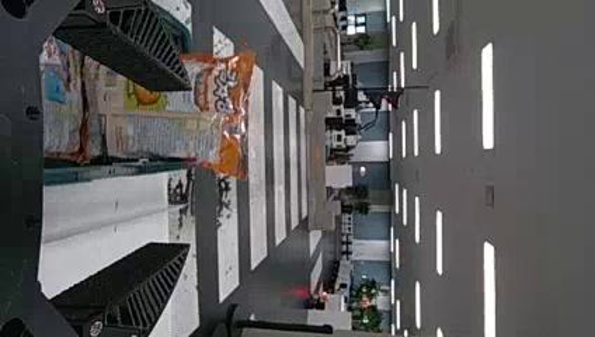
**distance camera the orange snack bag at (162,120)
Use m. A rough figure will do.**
approx. 0.4 m

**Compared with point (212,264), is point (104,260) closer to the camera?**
yes

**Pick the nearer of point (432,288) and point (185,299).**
point (185,299)

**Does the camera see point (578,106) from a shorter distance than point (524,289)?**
yes

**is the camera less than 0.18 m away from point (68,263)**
no

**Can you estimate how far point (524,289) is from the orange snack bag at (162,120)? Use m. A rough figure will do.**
approx. 3.7 m

